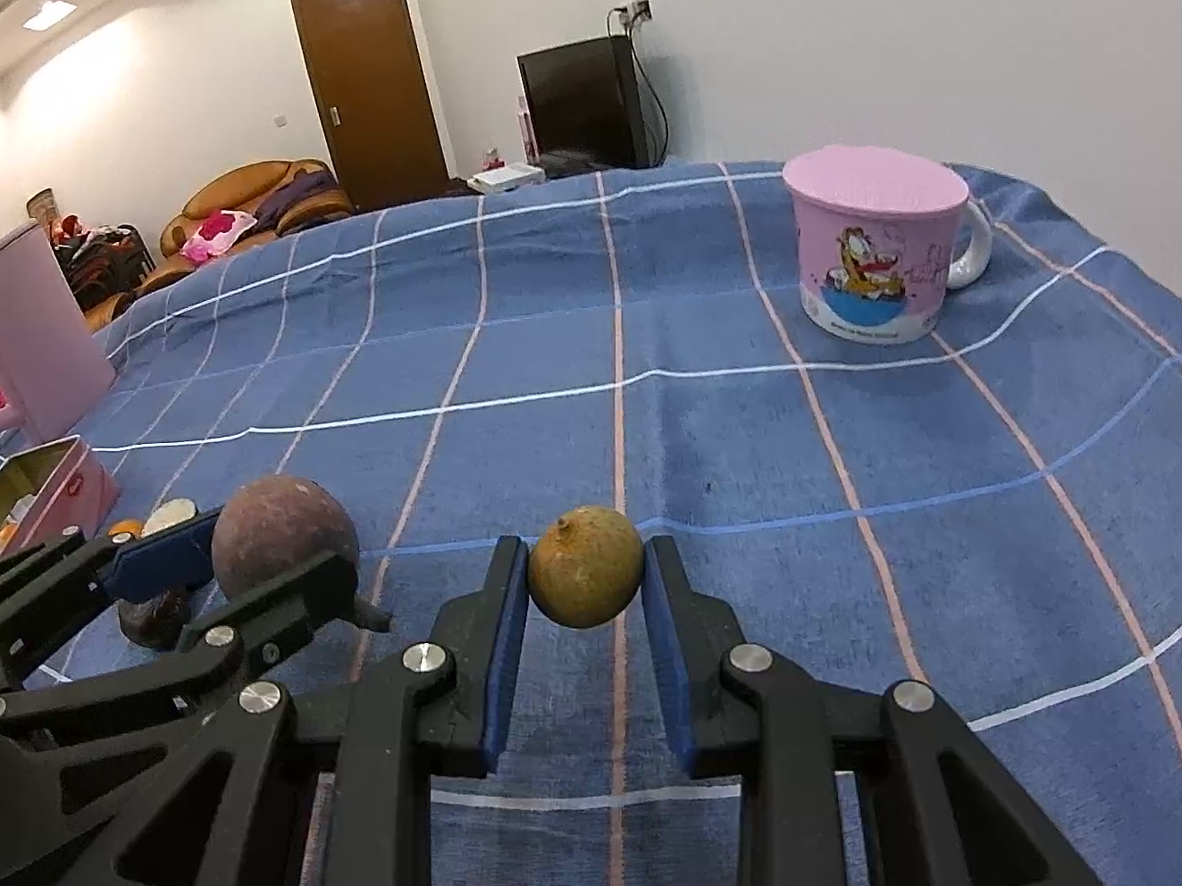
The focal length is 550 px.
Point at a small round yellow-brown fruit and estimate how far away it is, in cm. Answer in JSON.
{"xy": [585, 578], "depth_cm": 10.7}
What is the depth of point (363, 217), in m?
0.413
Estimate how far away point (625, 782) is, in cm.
11.5
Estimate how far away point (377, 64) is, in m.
3.438
